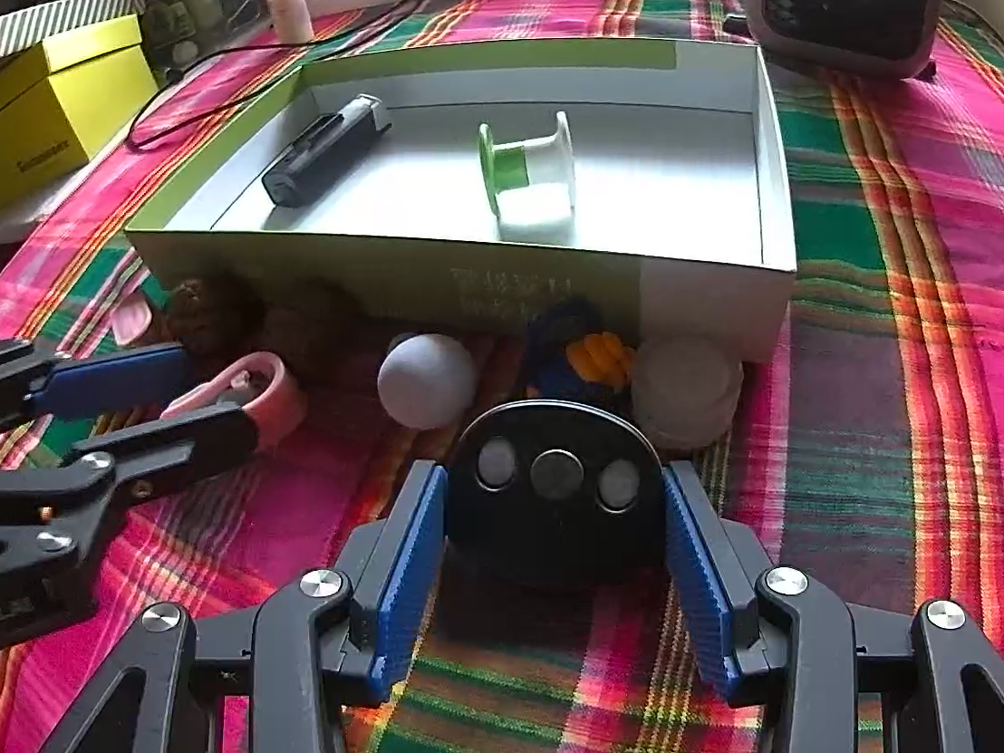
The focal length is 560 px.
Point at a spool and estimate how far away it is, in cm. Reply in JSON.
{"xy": [547, 159], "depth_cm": 18.9}
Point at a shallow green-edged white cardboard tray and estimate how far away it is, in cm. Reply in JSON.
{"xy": [723, 269], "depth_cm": 12.4}
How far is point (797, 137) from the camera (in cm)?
22.0
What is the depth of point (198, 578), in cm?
12.2
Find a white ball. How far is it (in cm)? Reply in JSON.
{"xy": [426, 375], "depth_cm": 13.3}
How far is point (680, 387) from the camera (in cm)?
12.7
